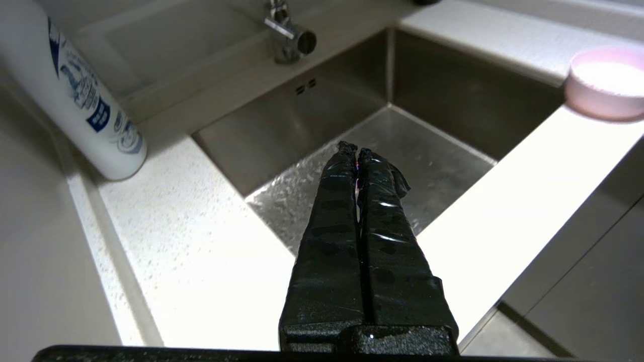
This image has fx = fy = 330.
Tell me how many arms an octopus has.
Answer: An octopus has eight arms.
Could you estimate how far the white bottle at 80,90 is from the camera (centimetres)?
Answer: Approx. 39.4 cm
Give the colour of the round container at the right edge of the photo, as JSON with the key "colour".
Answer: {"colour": "pink"}
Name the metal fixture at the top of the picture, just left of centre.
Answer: a tap (faucet)
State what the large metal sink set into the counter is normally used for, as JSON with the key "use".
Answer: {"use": "washing dishes and rinsing things"}
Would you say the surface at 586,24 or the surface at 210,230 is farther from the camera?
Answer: The surface at 586,24
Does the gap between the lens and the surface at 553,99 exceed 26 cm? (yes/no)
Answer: Yes
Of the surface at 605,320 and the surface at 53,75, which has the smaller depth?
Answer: The surface at 53,75
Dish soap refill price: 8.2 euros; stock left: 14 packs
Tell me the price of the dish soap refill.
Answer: The dish soap refill costs 8.2 euros.
